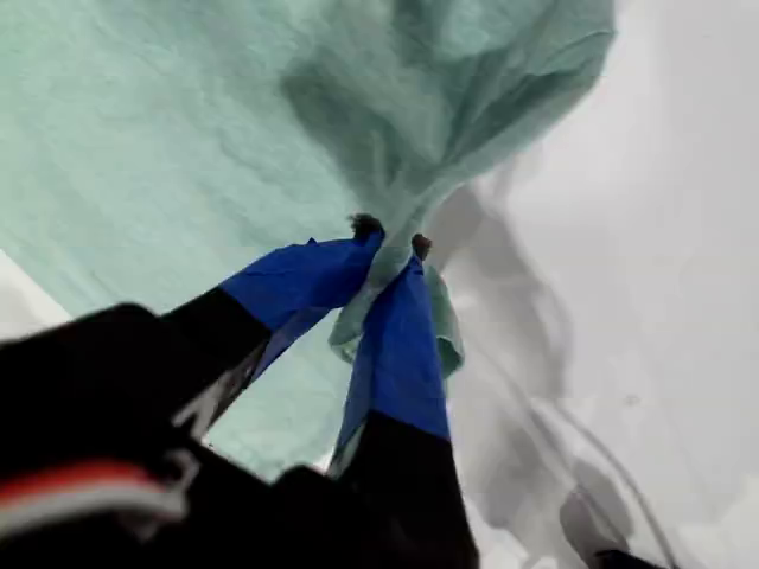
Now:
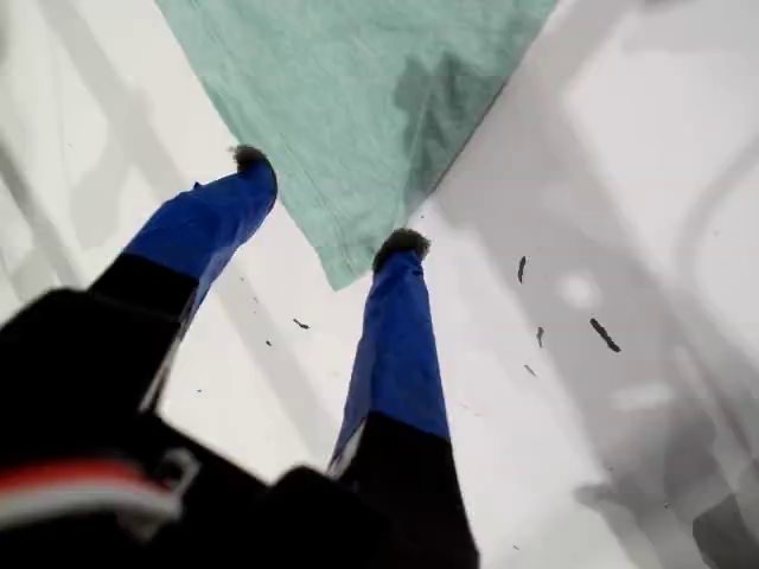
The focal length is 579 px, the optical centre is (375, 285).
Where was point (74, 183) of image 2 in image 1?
out of view
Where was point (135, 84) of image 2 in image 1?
out of view
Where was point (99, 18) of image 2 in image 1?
out of view
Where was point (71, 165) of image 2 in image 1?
out of view
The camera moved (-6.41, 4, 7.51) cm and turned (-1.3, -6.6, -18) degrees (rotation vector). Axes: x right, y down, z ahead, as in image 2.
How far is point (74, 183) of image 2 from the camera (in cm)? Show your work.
Match in image 1: out of view, so can't triangulate
Depth ≈ 39.5 cm
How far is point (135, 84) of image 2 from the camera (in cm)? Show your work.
Match in image 1: out of view, so can't triangulate
Depth ≈ 33.5 cm
